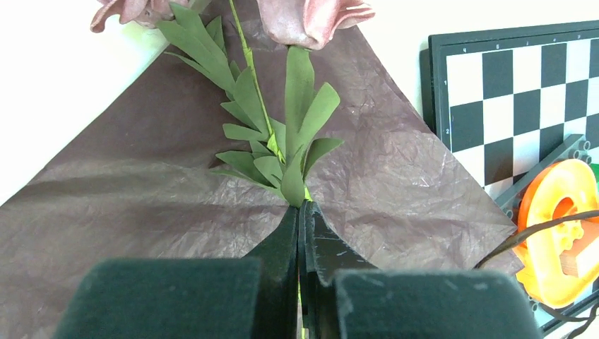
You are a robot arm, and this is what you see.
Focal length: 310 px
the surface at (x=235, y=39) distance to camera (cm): 17.1
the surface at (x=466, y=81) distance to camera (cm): 22.6
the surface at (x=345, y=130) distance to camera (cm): 21.0
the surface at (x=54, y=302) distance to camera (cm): 15.6
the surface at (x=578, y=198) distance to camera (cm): 25.6
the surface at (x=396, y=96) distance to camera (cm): 20.9
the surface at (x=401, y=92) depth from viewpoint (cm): 21.0
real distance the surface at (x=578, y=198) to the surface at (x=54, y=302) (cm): 37.8
